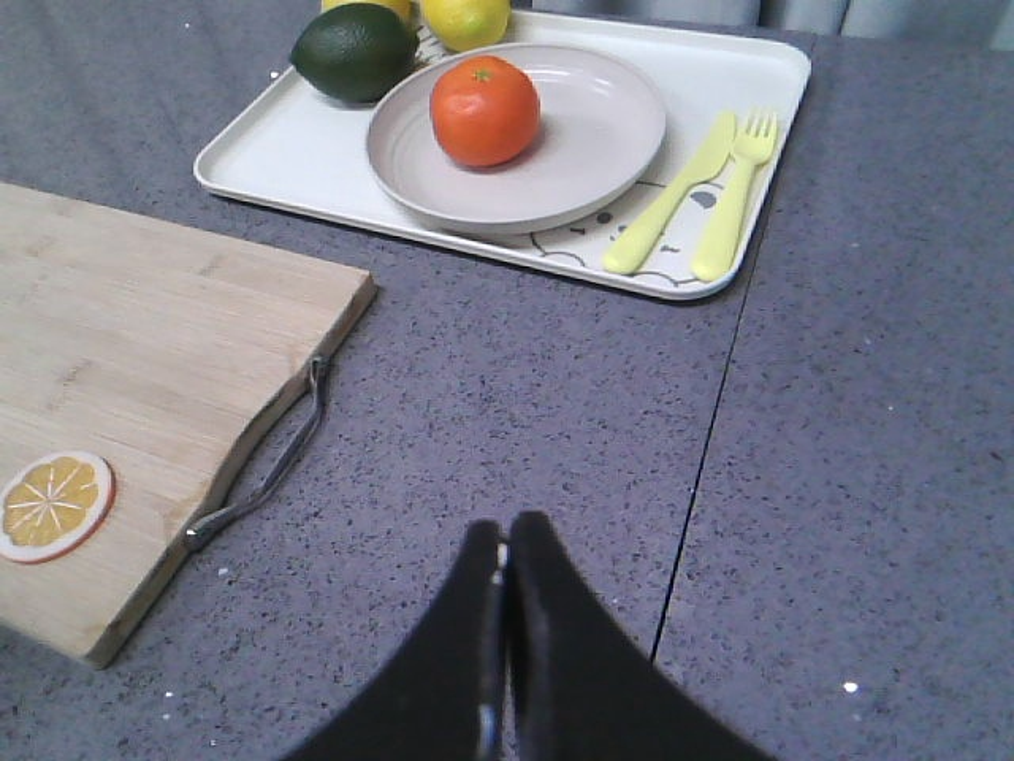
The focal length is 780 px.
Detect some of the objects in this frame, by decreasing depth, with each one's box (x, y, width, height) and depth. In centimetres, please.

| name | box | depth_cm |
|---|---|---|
| white tray | [193, 11, 617, 289] | 56.7 |
| green avocado | [290, 2, 128, 101] | 55.1 |
| gray plate | [366, 44, 299, 191] | 54.9 |
| yellow plastic fork | [691, 111, 87, 171] | 50.8 |
| yellow plastic knife | [602, 111, 135, 163] | 45.3 |
| wooden cutting board | [0, 184, 375, 483] | 42.9 |
| lemon slice | [0, 450, 114, 113] | 36.5 |

